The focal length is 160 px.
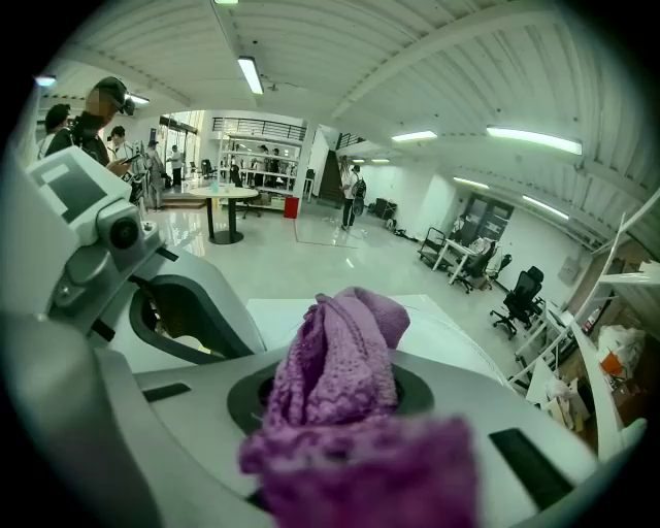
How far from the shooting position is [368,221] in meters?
5.270

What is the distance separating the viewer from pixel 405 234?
5078 mm

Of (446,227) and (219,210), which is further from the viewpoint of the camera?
(446,227)

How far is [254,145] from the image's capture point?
3448mm

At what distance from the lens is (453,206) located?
15.213 ft

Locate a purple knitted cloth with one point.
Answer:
[340,357]

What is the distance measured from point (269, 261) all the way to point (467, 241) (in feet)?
12.737

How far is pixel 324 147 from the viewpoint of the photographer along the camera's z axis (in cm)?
520.3

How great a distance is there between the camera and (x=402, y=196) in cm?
500.1

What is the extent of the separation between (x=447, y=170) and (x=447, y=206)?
1257 millimetres

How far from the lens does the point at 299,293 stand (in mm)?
1689

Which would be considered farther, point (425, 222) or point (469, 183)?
point (425, 222)

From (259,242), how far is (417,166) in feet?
17.310

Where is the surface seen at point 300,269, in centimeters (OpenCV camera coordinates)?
(-45.4, 5.3, 205.9)

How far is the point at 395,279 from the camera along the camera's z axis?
2438 millimetres

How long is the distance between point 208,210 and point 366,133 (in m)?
4.317

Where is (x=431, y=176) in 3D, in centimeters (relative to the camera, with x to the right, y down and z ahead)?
(298.6, -273.8, 394.6)

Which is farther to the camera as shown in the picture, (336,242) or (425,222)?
(425,222)
